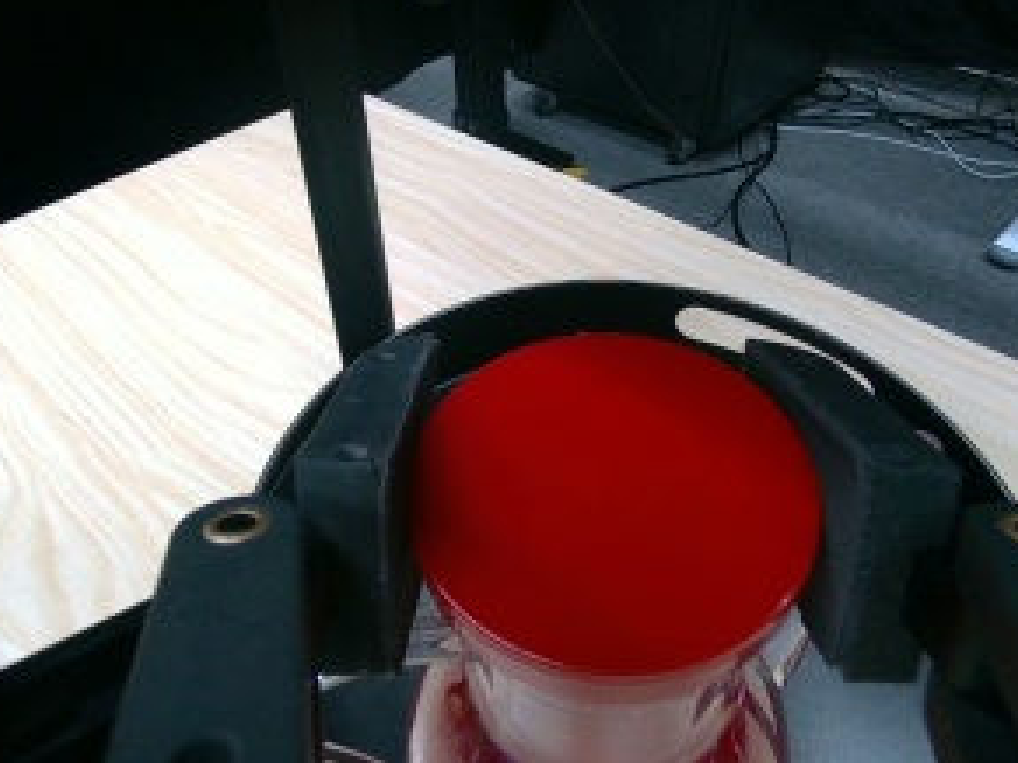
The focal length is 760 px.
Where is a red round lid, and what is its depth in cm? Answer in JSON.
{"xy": [617, 495], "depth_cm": 7.9}
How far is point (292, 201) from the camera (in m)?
0.470
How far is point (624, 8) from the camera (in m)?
1.687
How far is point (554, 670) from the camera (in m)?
0.067
